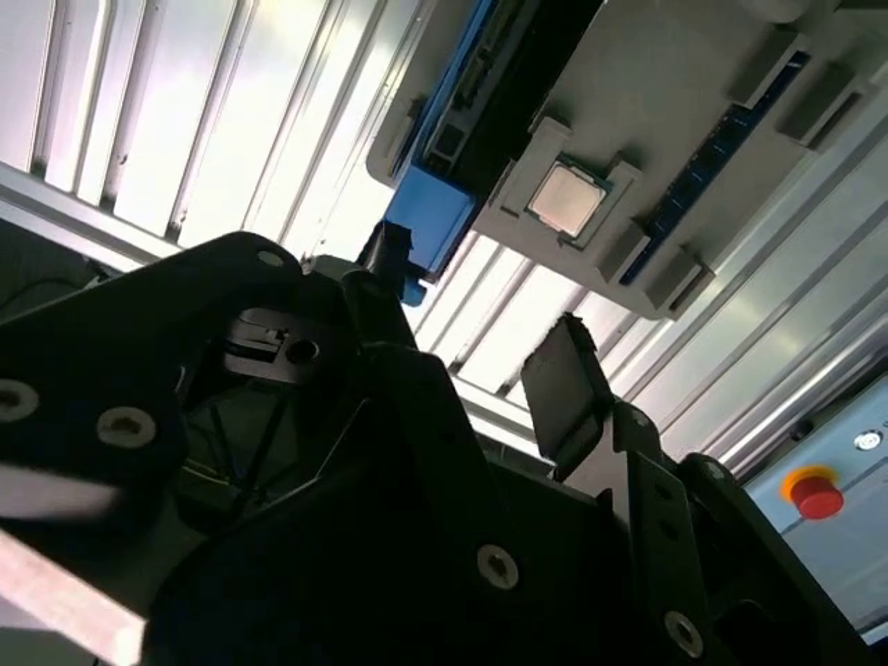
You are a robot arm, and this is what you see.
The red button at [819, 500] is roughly 3 centimetres across.
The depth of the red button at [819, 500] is 37 centimetres.
